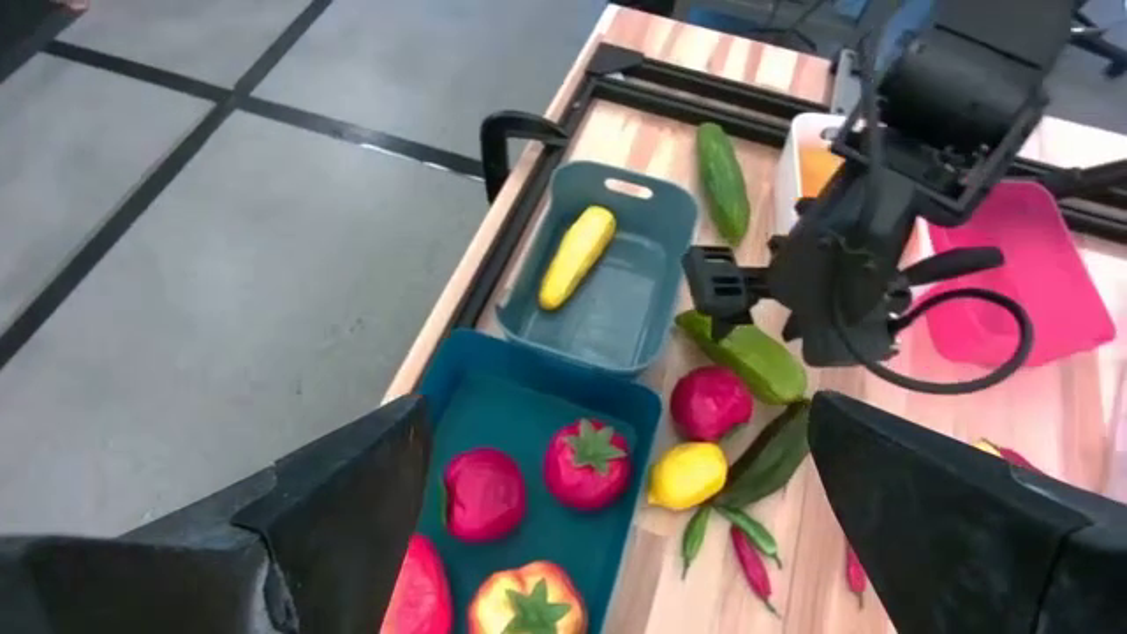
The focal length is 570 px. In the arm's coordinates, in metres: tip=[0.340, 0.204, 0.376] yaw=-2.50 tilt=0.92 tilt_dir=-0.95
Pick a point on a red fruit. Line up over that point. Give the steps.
Red fruit: pixel (585, 458)
Where the gripper would land: (573, 609)
Offset right in the picture ≈ 0.008 m
Offset up in the picture ≈ 0.100 m
Picture right, in the arm's axes = (cos(yaw), sin(yaw)) = (cos(-2.50), sin(-2.50)) = (-0.801, -0.598)
Picture up, in the arm's axes = (-sin(yaw), cos(yaw)) = (0.598, -0.801)
Move = offset right × picture right + offset up × picture up = 0.008 × (-0.801, -0.598) + 0.100 × (0.598, -0.801) = (0.053, -0.085) m
New position = tip + move = (0.340, 0.204) + (0.053, -0.085) = (0.393, 0.119) m
Length of the move = √(0.053² + (-0.085)²) = 0.100 m
Lined up before the move (within 0.02 m)? 0.100 ≥ 0.02, so no
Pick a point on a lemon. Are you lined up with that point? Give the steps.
Lemon: pixel (691, 469)
Where the gripper would land: (573, 609)
Offset right in the picture ≈ 0.092 m
Offset up in the picture ≈ 0.100 m
Picture right, in the arm's axes = (cos(yaw), sin(yaw)) = (cos(-2.50), sin(-2.50)) = (-0.801, -0.598)
Picture up, in the arm's axes = (-sin(yaw), cos(yaw)) = (0.598, -0.801)
Move = offset right × picture right + offset up × picture up = 0.092 × (-0.801, -0.598) + 0.100 × (0.598, -0.801) = (-0.014, -0.135) m
New position = tip + move = (0.340, 0.204) + (-0.014, -0.135) = (0.326, 0.069) m
Length of the move = √((-0.014)² + (-0.135)²) = 0.136 m
Lined up (within 0.02 m)? 0.136 ≥ 0.02, so no
